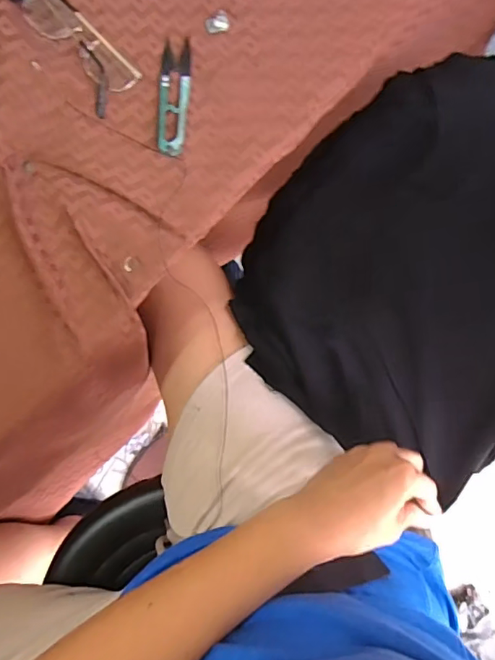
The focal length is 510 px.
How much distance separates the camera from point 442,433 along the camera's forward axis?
0.459 meters

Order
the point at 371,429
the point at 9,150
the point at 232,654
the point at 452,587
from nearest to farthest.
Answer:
the point at 232,654, the point at 9,150, the point at 371,429, the point at 452,587

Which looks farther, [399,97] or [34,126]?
[399,97]

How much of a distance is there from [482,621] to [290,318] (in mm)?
862

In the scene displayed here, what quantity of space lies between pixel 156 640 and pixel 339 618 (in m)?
0.117

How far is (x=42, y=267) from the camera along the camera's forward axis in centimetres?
40.2

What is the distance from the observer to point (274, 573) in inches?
13.39

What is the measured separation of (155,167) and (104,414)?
9.77 inches

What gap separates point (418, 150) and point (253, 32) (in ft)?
0.676

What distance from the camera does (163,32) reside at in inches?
17.16

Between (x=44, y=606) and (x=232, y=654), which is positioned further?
(x=44, y=606)

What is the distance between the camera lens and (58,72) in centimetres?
42.0

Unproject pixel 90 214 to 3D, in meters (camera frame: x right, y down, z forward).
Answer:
(-0.128, -0.094, 0.412)

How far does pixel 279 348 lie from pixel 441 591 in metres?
0.257

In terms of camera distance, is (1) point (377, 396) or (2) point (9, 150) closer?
(2) point (9, 150)

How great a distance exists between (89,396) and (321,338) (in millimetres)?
220

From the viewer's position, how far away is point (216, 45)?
16.94 inches

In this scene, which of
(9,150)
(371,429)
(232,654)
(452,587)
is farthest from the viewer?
(452,587)

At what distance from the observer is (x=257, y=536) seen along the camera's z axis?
1.131 ft

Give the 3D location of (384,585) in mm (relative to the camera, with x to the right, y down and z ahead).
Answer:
(109, 205, 408)

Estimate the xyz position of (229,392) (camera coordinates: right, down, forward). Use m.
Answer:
(-0.018, 0.061, 0.491)

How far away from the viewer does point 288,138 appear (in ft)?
1.410

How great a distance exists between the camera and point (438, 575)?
449 millimetres
